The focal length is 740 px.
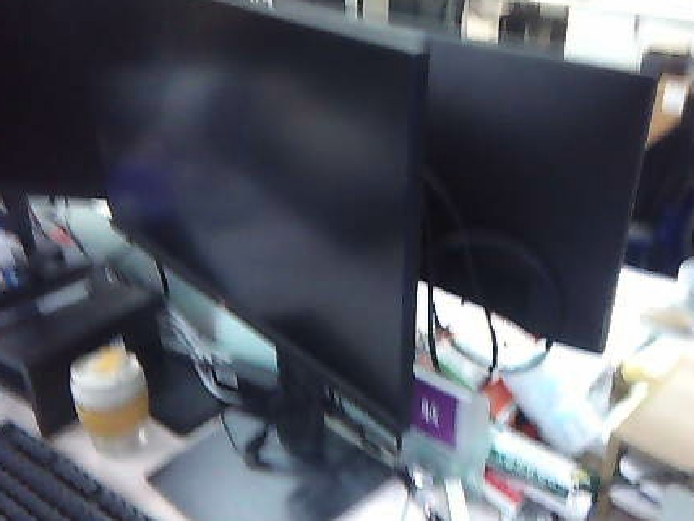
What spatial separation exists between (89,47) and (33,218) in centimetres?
39.0

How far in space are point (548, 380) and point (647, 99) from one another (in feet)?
1.196

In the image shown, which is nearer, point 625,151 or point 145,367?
point 625,151

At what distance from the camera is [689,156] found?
2.061m

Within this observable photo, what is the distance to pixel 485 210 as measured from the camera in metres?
0.842

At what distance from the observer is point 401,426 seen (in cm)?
62.3

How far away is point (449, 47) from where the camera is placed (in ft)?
2.666

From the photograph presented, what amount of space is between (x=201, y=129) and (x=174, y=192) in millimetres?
117

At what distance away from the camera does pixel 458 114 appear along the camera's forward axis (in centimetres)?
82.7

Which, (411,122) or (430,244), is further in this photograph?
(430,244)

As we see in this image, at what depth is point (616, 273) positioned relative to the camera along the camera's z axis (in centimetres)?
76.7

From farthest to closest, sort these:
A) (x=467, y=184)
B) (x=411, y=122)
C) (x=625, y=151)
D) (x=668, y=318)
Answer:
(x=668, y=318), (x=467, y=184), (x=625, y=151), (x=411, y=122)

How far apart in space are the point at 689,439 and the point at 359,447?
407 millimetres

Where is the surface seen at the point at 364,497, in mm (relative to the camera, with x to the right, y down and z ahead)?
(21, 288, 898)

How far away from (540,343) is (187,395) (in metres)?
0.516

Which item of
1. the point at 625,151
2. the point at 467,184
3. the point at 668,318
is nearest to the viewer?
the point at 625,151

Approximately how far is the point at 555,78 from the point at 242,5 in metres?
0.320

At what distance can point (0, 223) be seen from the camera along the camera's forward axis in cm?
116.8

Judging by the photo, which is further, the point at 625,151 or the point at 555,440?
the point at 555,440

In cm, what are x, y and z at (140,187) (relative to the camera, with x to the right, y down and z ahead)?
(-24.4, -8.7, 89.9)

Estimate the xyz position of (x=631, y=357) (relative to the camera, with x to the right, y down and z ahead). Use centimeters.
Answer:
(37.6, 12.9, 95.1)

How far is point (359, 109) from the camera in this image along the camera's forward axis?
54.0 cm

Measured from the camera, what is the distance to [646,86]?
677 millimetres
